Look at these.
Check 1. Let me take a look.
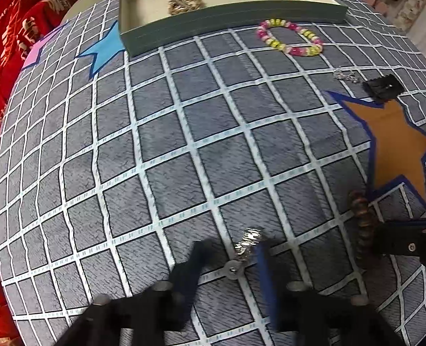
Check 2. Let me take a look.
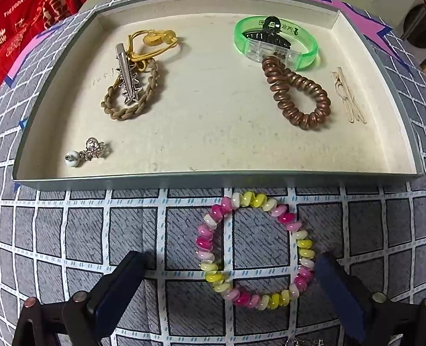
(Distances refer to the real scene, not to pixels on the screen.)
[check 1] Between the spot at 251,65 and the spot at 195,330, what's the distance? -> It's about 21.7cm.
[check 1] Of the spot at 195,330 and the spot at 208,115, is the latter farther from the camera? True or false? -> true
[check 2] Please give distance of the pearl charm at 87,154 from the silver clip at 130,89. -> roughly 5.8cm
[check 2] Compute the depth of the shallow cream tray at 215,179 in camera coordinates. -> Around 10.2cm.
